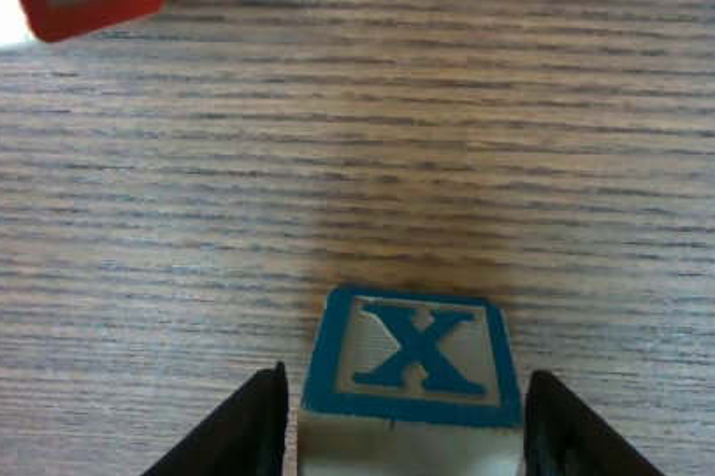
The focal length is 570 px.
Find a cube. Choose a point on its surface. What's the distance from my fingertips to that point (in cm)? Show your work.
Where the fingertips would meet: pixel (404, 397), depth ≈ 9.5 cm
Cube: pixel (408, 420), depth ≈ 7.4 cm
Ahead = object depth - fingertip depth = 7.4 - 9.5 = -2.1 cm
Right of the fingertips ≈ 0.1 cm
Down from the fingertips ≈ -0.5 cm
Total distance = √(ahead² + right² + down²) = √((-2.1)² + 0.1² + (-0.5)²) = 2.2 cm
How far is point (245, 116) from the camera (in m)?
0.088
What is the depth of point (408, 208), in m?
0.093
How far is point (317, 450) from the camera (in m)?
0.075
